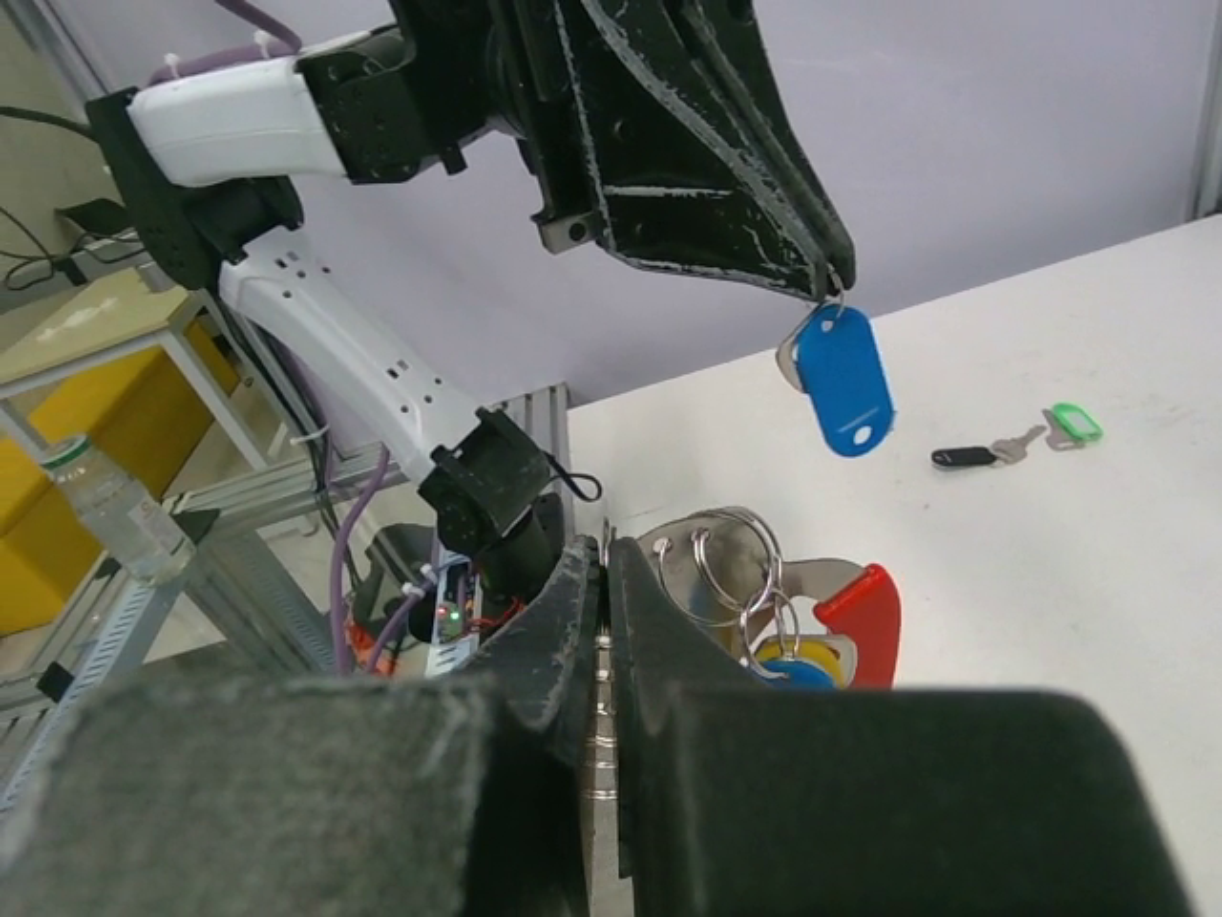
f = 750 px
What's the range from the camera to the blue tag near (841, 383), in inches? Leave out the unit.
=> 7.4
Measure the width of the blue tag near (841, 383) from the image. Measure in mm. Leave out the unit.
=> 21
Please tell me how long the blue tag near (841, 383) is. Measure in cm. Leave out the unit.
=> 3.9
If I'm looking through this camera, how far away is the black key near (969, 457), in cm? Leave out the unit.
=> 56.8
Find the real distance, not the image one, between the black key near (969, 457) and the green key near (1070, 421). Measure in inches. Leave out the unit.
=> 3.3
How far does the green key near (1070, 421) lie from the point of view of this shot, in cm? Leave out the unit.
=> 57.0
